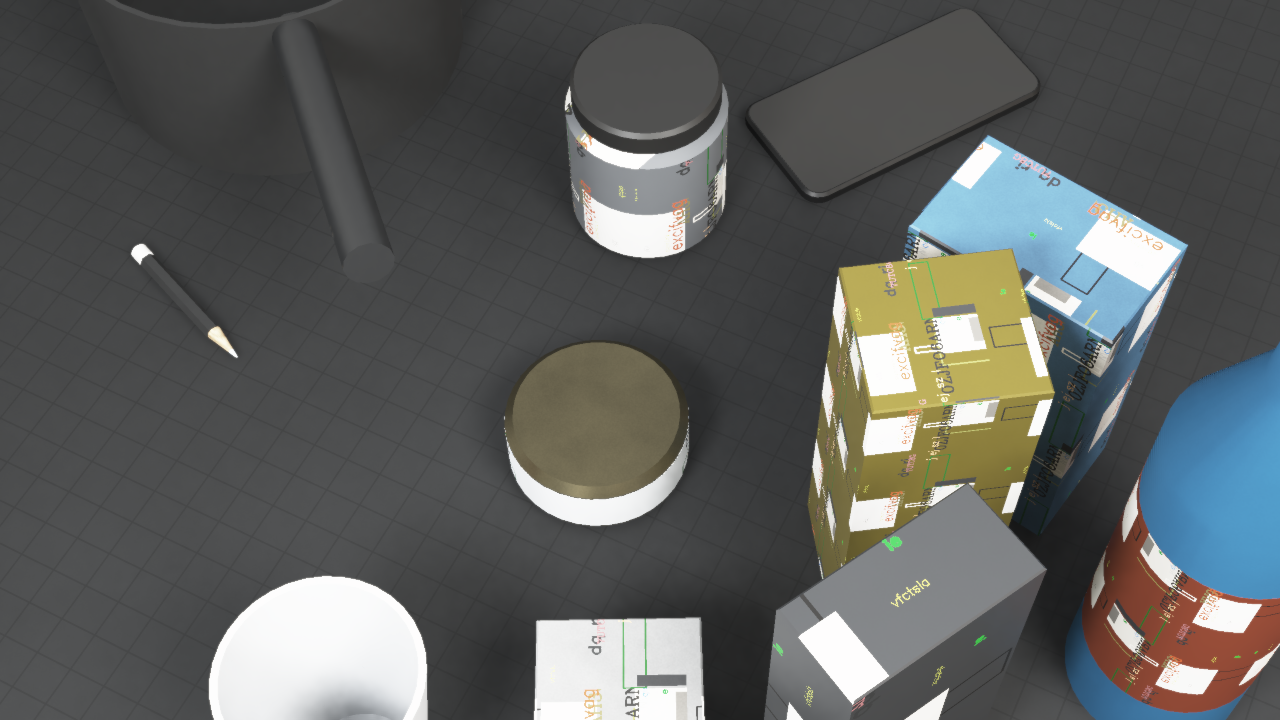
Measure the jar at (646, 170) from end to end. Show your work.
Physical size ≈ 11.5 cm
Opposite edges: (646, 23), (646, 256)
Size in the image = 256 − 23 = 233 px
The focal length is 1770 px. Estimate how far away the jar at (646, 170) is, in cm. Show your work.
Distance from the camera = focal length × physical size / size in the image = 1770 × 11.5 / 233 = 87.4 cm
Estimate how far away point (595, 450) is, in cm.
80.3
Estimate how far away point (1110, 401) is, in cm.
76.4
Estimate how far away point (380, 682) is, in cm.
74.4
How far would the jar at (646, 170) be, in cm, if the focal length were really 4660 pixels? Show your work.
Distance from the camera = focal length × physical size / size in the image = 4660 × 11.5 / 233 = 230.0 cm
